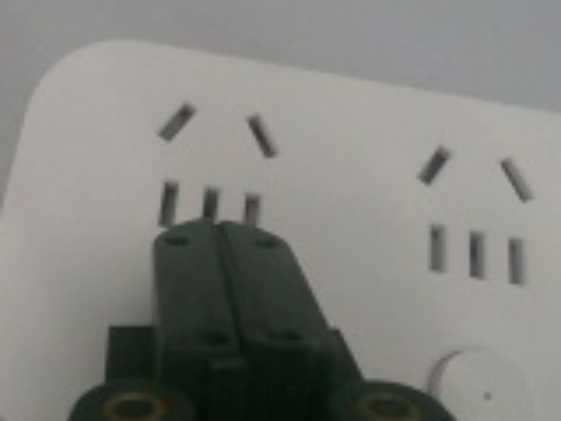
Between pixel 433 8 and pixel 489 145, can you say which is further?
pixel 433 8

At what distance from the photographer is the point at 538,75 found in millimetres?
185

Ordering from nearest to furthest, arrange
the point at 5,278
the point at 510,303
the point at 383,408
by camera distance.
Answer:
the point at 383,408
the point at 5,278
the point at 510,303

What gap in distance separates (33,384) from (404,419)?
2.11 inches

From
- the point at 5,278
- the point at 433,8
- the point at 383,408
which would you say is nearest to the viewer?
the point at 383,408

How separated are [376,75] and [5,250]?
9.7 centimetres

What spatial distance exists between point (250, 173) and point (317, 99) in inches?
0.72

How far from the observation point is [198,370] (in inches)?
2.81

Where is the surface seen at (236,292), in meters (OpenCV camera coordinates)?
(-0.005, 0.009, 0.081)

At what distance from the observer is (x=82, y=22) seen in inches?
6.28

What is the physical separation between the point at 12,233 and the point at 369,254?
0.054 metres

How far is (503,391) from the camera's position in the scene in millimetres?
117

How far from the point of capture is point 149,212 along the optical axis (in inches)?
4.48

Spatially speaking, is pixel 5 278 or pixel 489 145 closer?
pixel 5 278

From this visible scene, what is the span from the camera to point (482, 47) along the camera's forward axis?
0.184 m

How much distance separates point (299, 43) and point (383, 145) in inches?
2.01

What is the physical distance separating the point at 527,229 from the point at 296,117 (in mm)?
41

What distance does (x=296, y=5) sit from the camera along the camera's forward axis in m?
0.176

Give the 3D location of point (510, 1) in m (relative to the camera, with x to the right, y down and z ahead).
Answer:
(0.051, -0.048, 0.191)

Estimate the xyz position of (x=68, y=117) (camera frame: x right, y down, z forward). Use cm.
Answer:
(-3.3, -1.5, 11.6)

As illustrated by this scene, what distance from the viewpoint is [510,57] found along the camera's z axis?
7.27 inches

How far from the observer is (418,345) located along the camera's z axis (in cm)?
11.8

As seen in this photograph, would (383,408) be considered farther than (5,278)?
No
